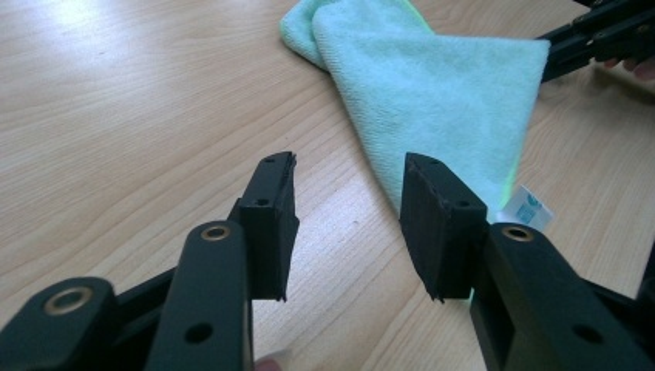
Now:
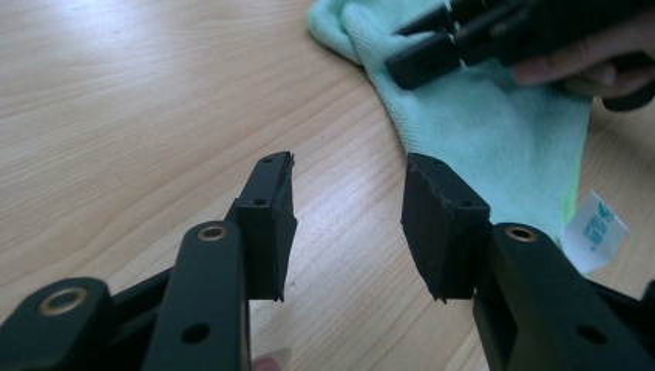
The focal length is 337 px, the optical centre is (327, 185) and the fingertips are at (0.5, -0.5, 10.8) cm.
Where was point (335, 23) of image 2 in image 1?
[306, 32]
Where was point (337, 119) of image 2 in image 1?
[301, 122]
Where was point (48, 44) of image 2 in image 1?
[40, 65]
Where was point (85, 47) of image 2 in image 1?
[73, 67]
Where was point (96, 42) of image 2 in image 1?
[83, 62]
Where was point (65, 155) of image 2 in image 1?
[58, 161]
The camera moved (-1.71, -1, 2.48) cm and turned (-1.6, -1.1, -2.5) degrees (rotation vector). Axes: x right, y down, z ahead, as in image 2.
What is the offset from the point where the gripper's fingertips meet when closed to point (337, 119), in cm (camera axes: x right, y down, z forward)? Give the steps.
Match in image 1: (301, 122)
Lens distortion: small
Corrected for the turn = (301, 122) rotated by (1.6, 1.1, 2.5) degrees = (310, 111)
Parallax in x = 310 - 337 = -27 px
Pixels from centre = 310 - 327 = -17 px
Depth = (focal length · move right - pixels from centre · move ahead) / parallax = (337 · (-1.71) - (-17) · 2.48) / (-27) = (-576.27 - (-42.16)) / (-27) = -534.11 / (-27) = 19.8 cm
Right of the camera = (x - centre x) · depth / focal length = (337 - 327) · 19.8 / 337 = 0.6 cm
Down from the camera = (y - centre y) · depth / focal length = (119 - 185) · 19.8 / 337 = -3.9 cm
Offset = (right, down, depth) - fingertips = (0.6, -3.9, 19.8) - (0.5, -0.5, 10.8) = (0.1, -3.4, 9.0) cm
Between the fingers? no
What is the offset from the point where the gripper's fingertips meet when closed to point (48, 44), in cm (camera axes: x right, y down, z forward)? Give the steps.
Match in image 1: (40, 65)
Lens distortion: small
Corrected for the turn = (40, 65) rotated by (1.6, 1.1, 2.5) degrees = (54, 44)
Parallax in x = 54 - 48 = 6 px, too small to triangulate
Depth by eye ≈ 20.1 cm
Right of the camera ≈ -16.8 cm
Down from the camera ≈ -8.6 cm
Offset = (right, down, depth) - fingertips = (-16.8, -8.6, 20.1) - (0.5, -0.5, 10.8) = (-17.3, -8.1, 9.3) cm
Between the fingers? no
